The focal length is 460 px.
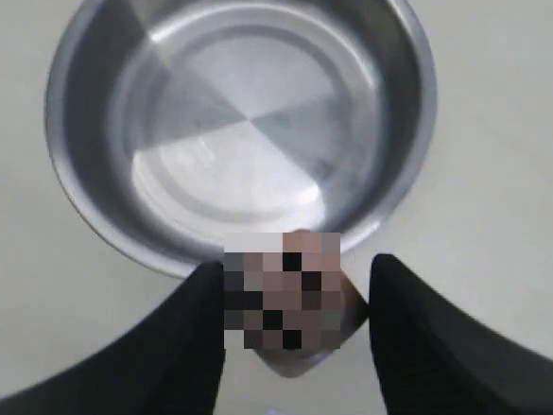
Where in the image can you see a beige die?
(285,302)

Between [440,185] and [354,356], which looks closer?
[354,356]

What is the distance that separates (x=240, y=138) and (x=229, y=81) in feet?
0.11

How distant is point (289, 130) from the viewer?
257 millimetres

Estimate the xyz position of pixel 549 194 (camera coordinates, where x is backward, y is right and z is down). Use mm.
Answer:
(-252, 147, -7)

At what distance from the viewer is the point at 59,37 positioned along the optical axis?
0.27 meters

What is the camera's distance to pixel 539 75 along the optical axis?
0.26m

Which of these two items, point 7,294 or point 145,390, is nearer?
point 145,390

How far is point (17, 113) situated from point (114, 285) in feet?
0.37

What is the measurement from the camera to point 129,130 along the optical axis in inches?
9.99

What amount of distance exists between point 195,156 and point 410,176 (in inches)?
4.55

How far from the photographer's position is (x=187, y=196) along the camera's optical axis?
0.25 meters

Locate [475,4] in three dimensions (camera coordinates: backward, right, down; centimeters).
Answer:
(-26.8, 11.6, -11.9)

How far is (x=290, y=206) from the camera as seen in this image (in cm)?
25.0

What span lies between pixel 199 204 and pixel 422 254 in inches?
4.76

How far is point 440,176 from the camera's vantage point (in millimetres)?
254

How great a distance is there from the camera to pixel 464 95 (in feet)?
0.85

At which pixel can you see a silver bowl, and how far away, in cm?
[243,117], 25.8 cm

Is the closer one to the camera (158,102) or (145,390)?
(145,390)
